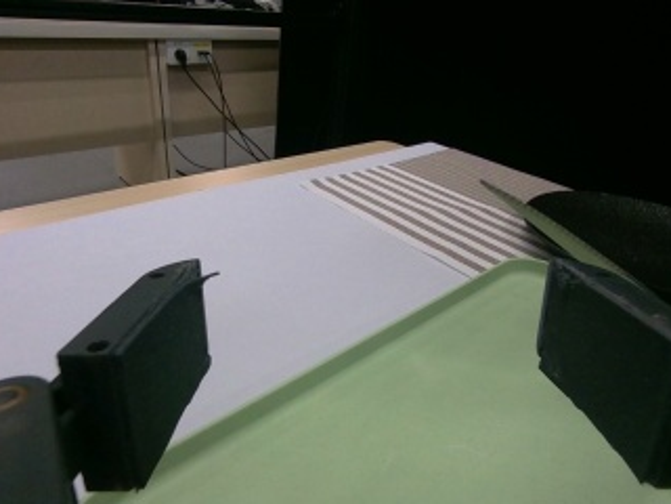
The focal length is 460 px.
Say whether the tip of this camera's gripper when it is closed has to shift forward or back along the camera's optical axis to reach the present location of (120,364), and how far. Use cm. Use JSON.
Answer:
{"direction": "back", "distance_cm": 5.0}

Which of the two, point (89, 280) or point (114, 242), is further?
point (114, 242)

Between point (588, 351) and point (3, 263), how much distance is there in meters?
0.387

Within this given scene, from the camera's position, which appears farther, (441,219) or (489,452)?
(441,219)

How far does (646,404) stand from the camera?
0.073 metres

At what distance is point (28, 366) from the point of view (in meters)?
0.254

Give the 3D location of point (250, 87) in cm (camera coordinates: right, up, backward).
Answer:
(-28.8, 56.0, -154.7)

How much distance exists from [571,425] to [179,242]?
1.038ft

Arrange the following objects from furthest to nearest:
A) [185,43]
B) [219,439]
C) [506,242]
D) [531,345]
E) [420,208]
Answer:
[185,43]
[420,208]
[506,242]
[531,345]
[219,439]

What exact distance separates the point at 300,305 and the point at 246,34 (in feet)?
4.393

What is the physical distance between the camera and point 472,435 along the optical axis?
237 mm

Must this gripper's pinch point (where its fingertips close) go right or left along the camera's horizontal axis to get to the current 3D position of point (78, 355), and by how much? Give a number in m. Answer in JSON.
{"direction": "left", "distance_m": 0.046}

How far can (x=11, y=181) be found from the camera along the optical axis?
1240mm

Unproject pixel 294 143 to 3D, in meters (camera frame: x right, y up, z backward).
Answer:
(-0.122, 0.324, -1.365)

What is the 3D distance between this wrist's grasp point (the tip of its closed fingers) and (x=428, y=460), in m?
0.148

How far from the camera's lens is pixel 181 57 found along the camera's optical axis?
1362 mm

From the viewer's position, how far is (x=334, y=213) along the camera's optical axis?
468mm

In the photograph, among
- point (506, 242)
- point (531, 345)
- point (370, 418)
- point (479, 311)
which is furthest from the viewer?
point (506, 242)

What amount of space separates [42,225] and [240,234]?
167 millimetres

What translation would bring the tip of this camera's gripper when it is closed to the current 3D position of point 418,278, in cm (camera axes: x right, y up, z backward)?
(5.8, -1.4, -25.9)

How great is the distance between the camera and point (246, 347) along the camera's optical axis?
0.285 meters

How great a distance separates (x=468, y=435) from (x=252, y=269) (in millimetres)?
203

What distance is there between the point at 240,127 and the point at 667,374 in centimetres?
162.7

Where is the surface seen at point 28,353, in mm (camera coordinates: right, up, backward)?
(-178, -59, -262)

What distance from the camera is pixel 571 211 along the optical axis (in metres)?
0.484

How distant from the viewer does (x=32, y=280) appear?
324 mm
